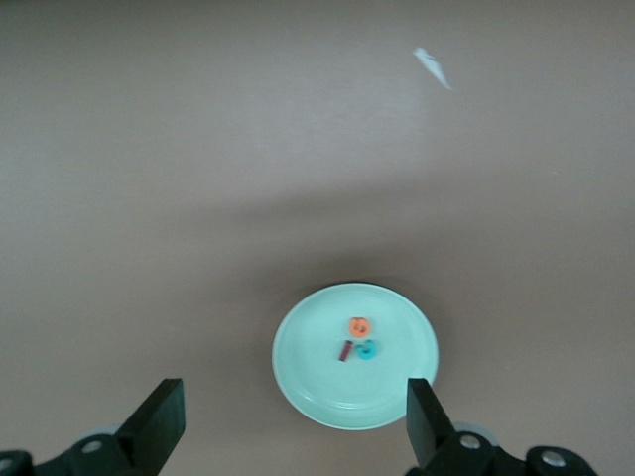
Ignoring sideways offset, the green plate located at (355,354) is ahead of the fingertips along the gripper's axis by 12 in.
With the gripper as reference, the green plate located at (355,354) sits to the right.
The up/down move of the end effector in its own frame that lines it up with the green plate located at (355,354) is 4 in down.
